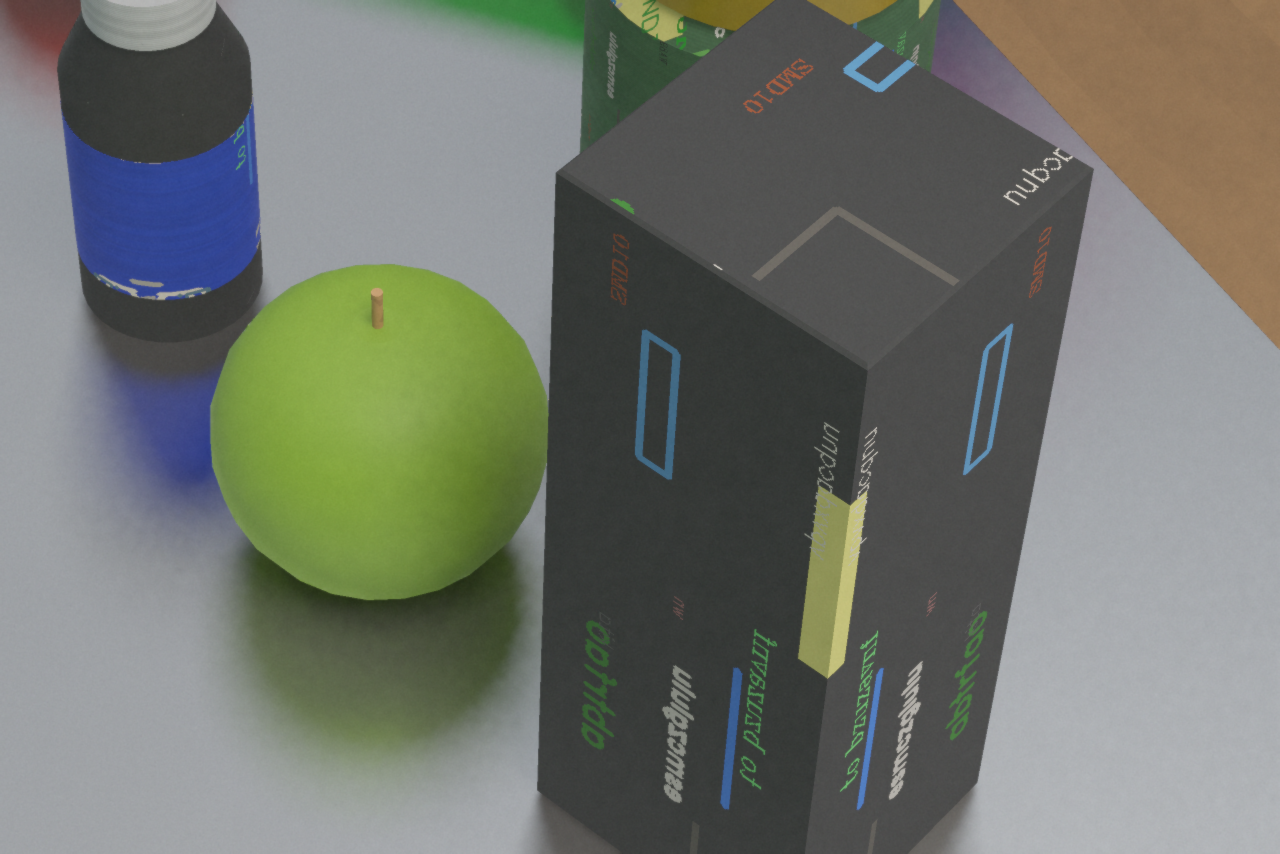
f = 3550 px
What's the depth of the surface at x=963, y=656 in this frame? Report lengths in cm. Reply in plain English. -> 72 centimetres.
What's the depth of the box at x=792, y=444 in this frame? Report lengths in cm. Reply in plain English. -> 62 centimetres.
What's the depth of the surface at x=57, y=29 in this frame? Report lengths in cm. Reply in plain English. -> 92 centimetres.
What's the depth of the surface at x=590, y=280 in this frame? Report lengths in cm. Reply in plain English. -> 64 centimetres.
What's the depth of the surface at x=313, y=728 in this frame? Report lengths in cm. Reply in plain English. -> 78 centimetres.
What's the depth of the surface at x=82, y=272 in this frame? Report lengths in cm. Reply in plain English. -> 85 centimetres.
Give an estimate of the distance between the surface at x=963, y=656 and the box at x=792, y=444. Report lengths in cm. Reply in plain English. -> Looks like 11 centimetres.
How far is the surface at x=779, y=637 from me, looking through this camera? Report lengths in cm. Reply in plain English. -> Roughly 66 centimetres from the viewpoint.
